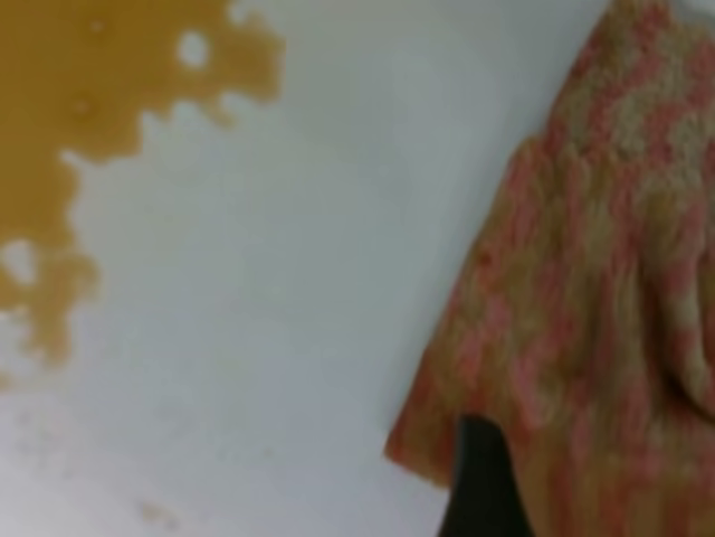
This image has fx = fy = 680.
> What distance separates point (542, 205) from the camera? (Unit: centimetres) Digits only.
17.9
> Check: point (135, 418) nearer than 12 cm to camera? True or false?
False.
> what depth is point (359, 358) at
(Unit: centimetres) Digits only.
19.4
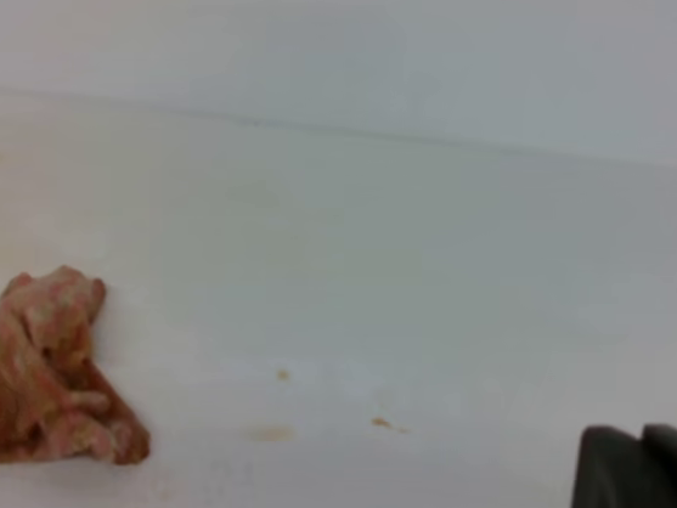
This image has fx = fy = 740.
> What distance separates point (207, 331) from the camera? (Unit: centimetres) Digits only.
38.5
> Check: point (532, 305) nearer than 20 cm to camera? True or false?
False.
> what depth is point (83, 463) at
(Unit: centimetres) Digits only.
30.4
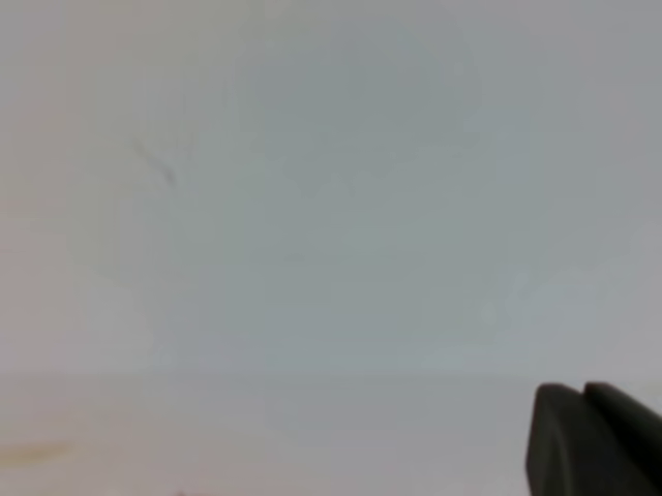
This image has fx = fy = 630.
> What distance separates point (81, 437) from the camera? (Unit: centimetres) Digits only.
56.9
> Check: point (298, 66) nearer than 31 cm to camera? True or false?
False.
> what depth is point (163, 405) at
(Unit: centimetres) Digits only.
61.8
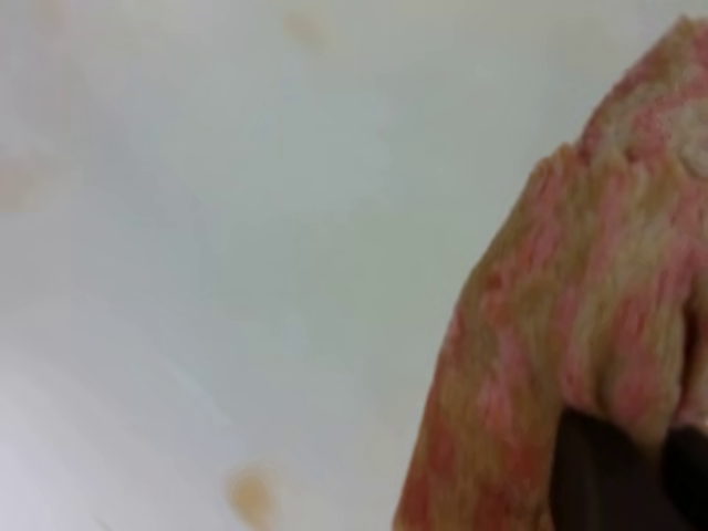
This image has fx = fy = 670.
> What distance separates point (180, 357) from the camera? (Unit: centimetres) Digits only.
22.4
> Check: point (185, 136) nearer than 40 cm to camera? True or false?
True.
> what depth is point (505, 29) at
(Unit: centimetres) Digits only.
22.6
